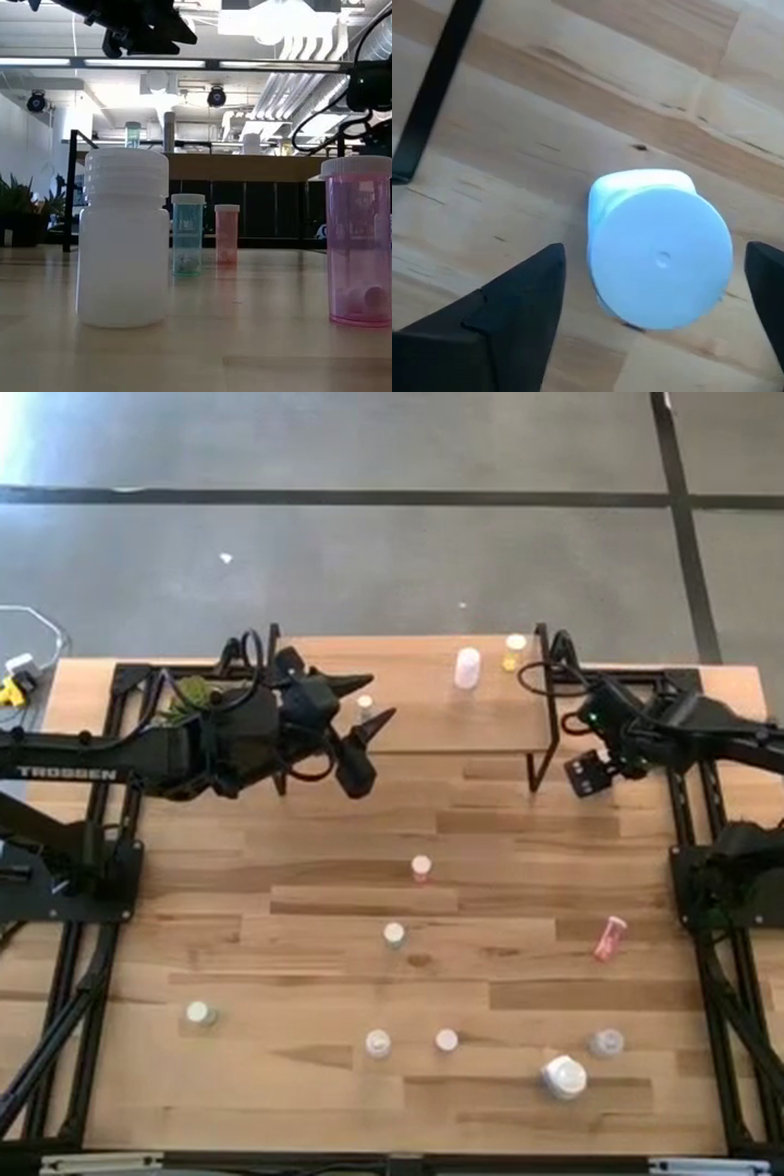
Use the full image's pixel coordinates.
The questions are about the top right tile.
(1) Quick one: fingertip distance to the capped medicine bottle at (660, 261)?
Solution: 19 millimeters.
